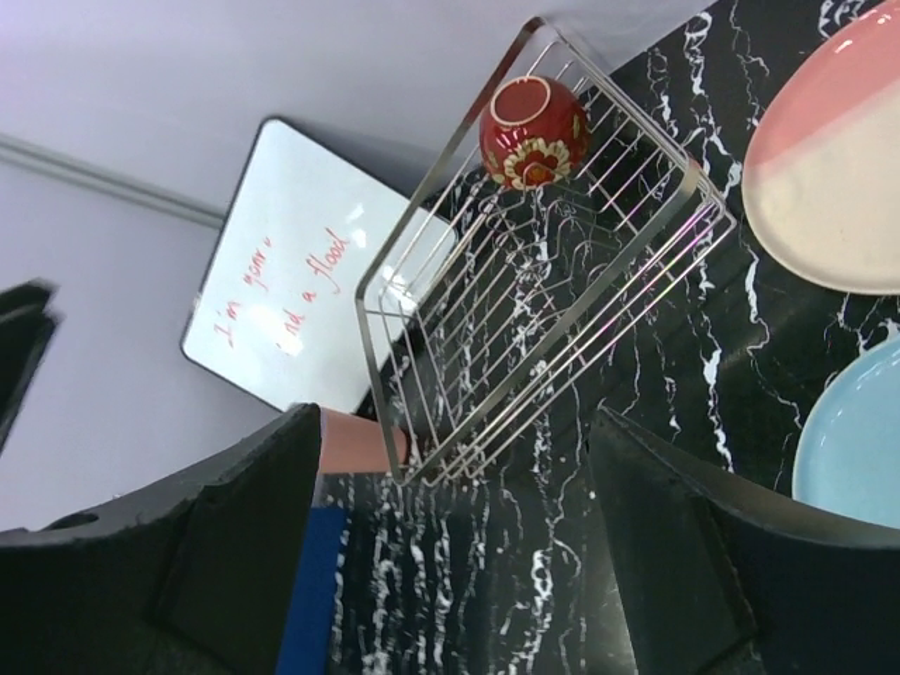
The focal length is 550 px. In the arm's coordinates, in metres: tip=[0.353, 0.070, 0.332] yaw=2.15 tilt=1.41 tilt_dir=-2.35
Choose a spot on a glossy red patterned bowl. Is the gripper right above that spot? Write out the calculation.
Glossy red patterned bowl: at (536, 137)
Where the gripper would land: (878, 512)
Error right in the picture ≈ -0.146 m
Error up in the picture ≈ 0.350 m
Picture right, in the arm's axes = (cos(yaw), sin(yaw)) = (cos(2.15), sin(2.15)) = (-0.547, 0.837)
Picture up, in the arm's axes = (-sin(yaw), cos(yaw)) = (-0.837, -0.547)
Move = error right × picture right + error up × picture up = -0.146 × (-0.547, 0.837) + 0.350 × (-0.837, -0.547) = (-0.213, -0.314) m
Goal = tip + move = (0.353, 0.070) + (-0.213, -0.314) = (0.140, -0.244) m
Length of the move = √((-0.213)² + (-0.314)²) = 0.379 m
Lined up (within 0.02 m)? 0.379 ≥ 0.02, so no
